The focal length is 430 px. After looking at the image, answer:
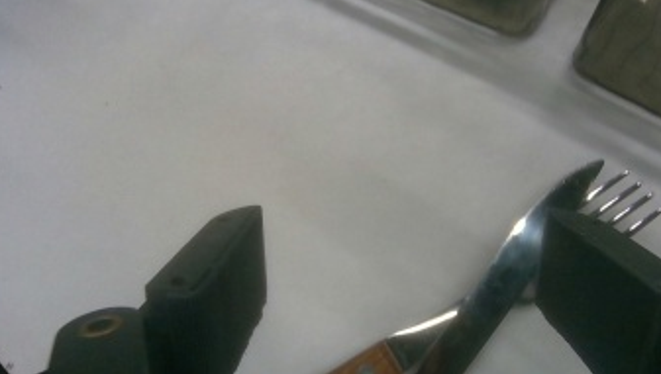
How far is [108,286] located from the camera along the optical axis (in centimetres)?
18.7

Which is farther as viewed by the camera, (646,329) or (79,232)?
(79,232)

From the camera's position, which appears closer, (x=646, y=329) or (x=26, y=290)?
(x=646, y=329)

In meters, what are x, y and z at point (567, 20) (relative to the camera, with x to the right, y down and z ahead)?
(0.107, -0.075, 0.187)

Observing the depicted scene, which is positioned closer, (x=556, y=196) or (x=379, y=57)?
(x=556, y=196)

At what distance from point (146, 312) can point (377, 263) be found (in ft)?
0.36

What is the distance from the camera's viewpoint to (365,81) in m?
0.20

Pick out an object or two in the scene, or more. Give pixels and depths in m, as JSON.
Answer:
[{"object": "fork", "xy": [430, 327], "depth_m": 0.153}, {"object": "knife", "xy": [497, 282], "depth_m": 0.146}]

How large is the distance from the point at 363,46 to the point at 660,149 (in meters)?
0.13

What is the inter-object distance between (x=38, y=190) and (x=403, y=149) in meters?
0.17

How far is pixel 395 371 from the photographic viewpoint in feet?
0.46

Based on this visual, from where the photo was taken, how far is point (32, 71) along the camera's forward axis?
24.3cm

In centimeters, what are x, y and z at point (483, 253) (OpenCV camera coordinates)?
(5.9, 2.6, 15.9)

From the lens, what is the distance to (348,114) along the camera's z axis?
19.4 cm

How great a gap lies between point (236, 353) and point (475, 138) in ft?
0.44

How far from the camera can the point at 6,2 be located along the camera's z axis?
0.27m

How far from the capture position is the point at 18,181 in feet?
0.72

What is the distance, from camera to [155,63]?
0.747 ft
